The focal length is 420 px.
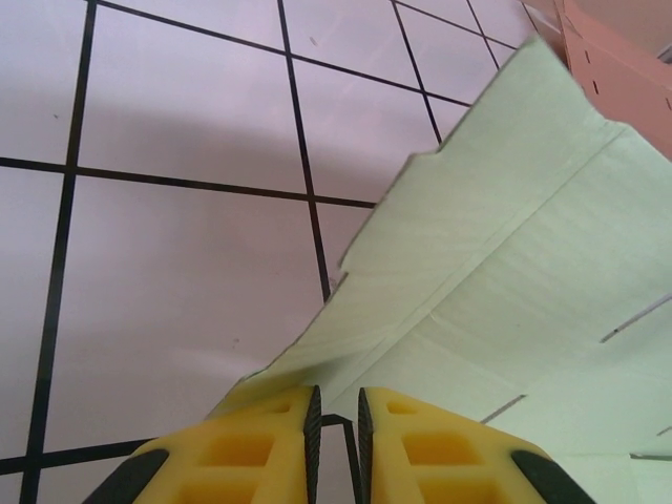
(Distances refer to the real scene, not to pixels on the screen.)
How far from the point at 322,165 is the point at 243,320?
9.4 cm

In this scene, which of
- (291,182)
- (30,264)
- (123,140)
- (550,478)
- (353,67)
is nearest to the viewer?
(550,478)

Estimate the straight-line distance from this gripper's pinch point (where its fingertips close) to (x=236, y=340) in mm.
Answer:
72

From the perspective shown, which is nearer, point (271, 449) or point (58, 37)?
point (271, 449)

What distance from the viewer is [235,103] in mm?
207

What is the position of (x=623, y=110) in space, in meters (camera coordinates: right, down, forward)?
(0.306, -0.152, 0.435)

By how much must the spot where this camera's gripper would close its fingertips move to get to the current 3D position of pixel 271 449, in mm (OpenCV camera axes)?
(-11, -3, -29)

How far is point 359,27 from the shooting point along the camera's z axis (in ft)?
0.95

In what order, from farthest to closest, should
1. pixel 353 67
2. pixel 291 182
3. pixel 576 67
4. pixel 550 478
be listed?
pixel 576 67, pixel 353 67, pixel 291 182, pixel 550 478

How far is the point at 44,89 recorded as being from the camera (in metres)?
0.17

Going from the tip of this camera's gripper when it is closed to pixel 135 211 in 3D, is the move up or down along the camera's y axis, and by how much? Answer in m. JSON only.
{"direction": "up", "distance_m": 0.051}

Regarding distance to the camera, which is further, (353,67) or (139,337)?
(353,67)

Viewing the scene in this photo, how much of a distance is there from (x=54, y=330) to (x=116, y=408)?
3.2cm

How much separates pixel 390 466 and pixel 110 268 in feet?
0.41

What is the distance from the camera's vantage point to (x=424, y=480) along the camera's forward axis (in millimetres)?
57

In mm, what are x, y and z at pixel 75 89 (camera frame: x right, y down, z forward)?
(-108, -69, 172)

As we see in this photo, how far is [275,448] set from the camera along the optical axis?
2.56 inches

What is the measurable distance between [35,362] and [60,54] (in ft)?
0.43

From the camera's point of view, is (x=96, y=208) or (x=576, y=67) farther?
(x=576, y=67)

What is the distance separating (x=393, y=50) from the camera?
29.4 cm

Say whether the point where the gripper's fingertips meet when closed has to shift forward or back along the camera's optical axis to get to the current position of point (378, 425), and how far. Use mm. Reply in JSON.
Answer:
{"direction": "back", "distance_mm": 22}

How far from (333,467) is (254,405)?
86mm

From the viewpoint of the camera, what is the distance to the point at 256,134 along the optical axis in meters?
0.20

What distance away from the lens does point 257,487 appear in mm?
56

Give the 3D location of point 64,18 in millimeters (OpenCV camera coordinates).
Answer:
(-121, -106, 185)

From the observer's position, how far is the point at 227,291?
6.38 inches

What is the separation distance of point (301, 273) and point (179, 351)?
6.0 centimetres
